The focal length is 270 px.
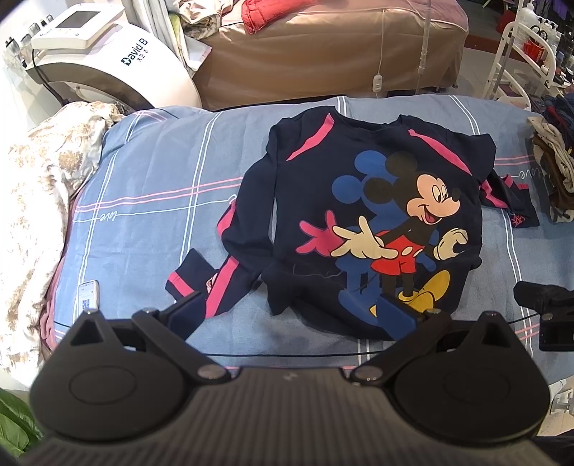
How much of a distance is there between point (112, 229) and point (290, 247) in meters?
0.438

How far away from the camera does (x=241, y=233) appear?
46.2 centimetres

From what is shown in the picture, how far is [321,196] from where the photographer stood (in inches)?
19.02

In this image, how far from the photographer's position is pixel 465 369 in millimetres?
53

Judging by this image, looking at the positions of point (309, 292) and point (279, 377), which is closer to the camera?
point (279, 377)

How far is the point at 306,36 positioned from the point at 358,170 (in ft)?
3.037

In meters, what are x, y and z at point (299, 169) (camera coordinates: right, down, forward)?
(0.021, -0.122, 0.502)

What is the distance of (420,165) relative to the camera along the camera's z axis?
46.8cm

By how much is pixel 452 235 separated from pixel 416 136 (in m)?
0.217

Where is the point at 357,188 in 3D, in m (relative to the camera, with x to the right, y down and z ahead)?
(0.128, -0.082, 0.479)

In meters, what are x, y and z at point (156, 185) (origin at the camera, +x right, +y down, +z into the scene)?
(-0.308, -0.111, 0.568)

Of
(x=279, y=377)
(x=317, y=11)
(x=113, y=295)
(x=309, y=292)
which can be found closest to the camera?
(x=279, y=377)

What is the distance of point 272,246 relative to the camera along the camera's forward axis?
0.462 meters

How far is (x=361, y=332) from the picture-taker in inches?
14.70

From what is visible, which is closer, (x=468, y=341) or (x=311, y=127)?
(x=468, y=341)

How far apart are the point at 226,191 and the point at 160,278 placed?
22.0 centimetres

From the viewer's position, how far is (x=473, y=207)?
411mm

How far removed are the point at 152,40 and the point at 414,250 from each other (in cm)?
111.7

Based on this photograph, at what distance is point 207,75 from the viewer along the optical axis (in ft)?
3.945

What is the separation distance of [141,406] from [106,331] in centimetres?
4.1

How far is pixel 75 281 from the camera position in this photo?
19.93 inches

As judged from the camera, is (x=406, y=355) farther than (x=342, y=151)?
No

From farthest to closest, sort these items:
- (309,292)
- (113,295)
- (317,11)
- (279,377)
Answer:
(317,11), (113,295), (309,292), (279,377)
